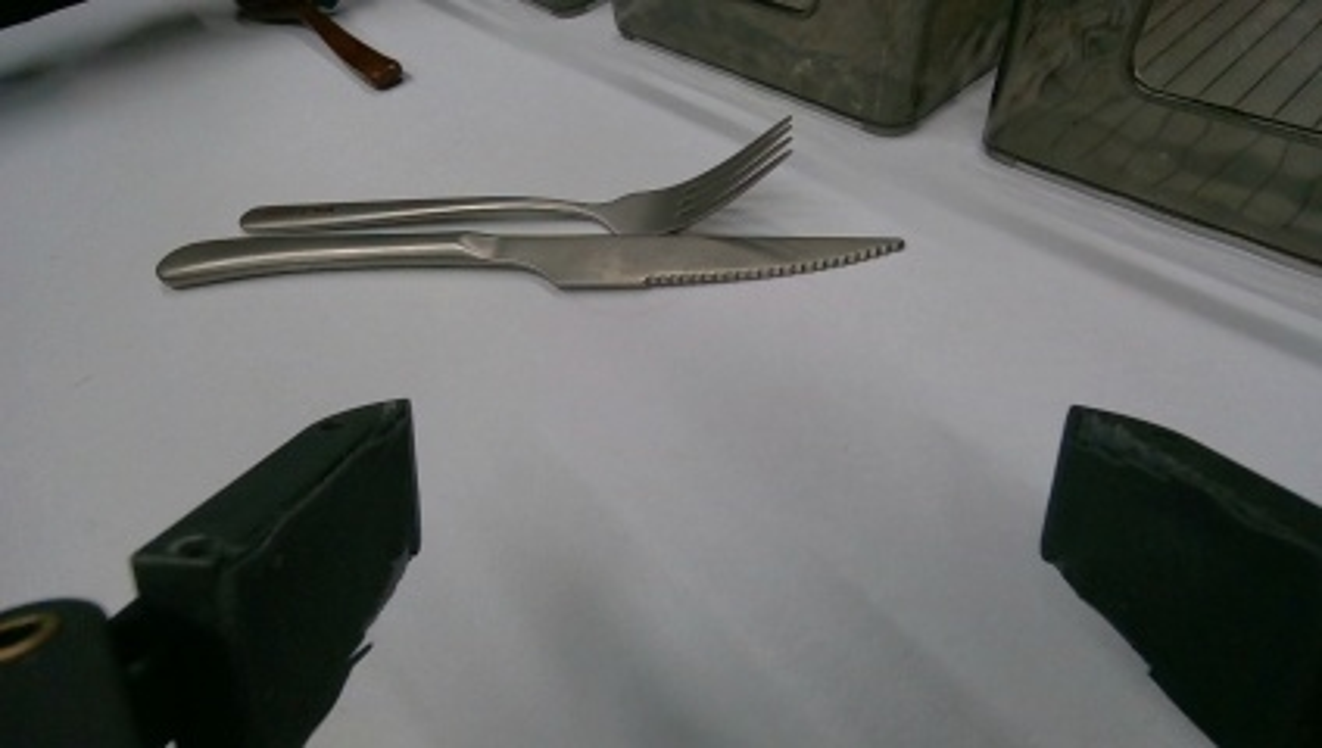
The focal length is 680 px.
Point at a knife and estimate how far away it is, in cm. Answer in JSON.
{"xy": [593, 260], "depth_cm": 19.5}
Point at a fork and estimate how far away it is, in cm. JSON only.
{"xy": [659, 210], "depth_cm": 20.4}
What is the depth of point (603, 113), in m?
0.253
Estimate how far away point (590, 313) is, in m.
0.186
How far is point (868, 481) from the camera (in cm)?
14.2
